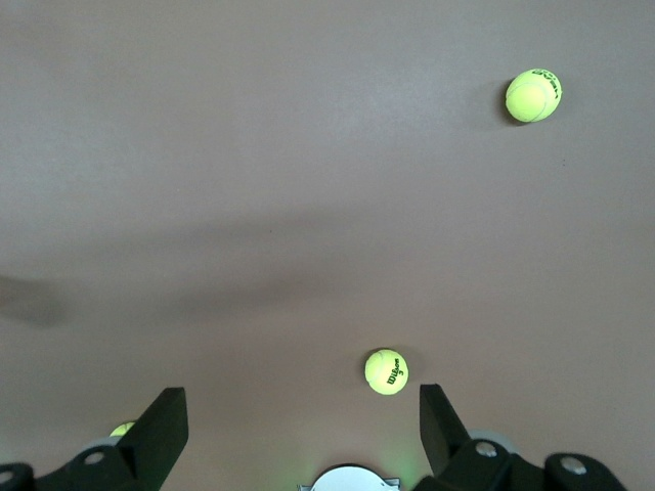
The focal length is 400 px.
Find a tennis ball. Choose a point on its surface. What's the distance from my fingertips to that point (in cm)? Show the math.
Where the fingertips would meet: pixel (303, 391), depth ≈ 16.4 cm
Tennis ball: pixel (533, 96), depth ≈ 49.7 cm
Ahead = object depth − fingertip depth = 49.7 − 16.4 = 33.3 cm
Right of the fingertips ≈ 26.8 cm
Down from the fingertips ≈ -25.0 cm
Distance = √(ahead² + right² + down²) = √(33.3² + 26.8² + (-25.0)²) = 49.5 cm
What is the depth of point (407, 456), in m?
0.698
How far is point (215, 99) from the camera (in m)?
0.563
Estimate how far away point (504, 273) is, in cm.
61.1
